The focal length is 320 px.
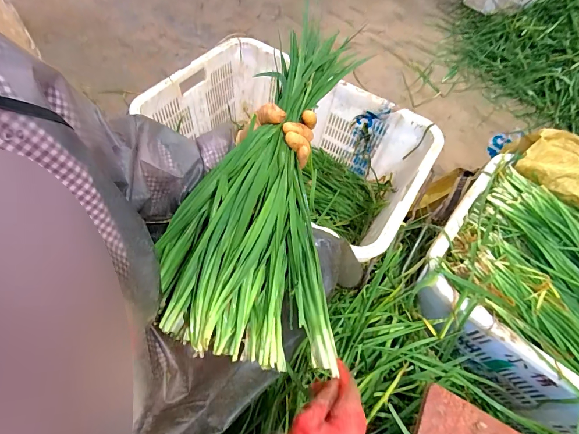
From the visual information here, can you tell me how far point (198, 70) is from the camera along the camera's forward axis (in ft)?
2.873

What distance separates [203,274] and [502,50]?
1.976 m

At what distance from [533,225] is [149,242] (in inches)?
30.26

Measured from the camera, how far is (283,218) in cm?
39.6

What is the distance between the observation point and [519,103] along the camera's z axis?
1566 millimetres

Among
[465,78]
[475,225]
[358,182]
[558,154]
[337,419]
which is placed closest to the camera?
[337,419]

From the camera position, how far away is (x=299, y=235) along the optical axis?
409 mm

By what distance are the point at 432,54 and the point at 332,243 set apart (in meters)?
1.666

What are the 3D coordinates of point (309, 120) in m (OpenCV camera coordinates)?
(0.026, -0.134, 0.444)

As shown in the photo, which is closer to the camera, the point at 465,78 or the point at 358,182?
the point at 358,182

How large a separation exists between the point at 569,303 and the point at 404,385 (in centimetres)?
37.4

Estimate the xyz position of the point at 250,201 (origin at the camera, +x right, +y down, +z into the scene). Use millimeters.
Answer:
(-48, -19, 385)

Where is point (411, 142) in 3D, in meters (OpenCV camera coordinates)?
(0.332, -0.207, 0.901)

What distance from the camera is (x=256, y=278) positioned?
362 mm

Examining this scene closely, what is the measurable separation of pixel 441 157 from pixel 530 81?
0.631 metres

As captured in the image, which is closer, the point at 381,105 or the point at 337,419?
the point at 337,419

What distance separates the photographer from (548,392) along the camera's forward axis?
629 mm

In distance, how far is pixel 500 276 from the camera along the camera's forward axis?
0.621 m

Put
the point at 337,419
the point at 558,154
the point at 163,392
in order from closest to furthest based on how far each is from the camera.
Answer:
the point at 337,419
the point at 163,392
the point at 558,154

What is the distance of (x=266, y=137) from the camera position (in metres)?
0.422

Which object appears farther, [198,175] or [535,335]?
[535,335]

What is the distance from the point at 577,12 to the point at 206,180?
215.2 centimetres

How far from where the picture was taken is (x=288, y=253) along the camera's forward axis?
40.6 cm
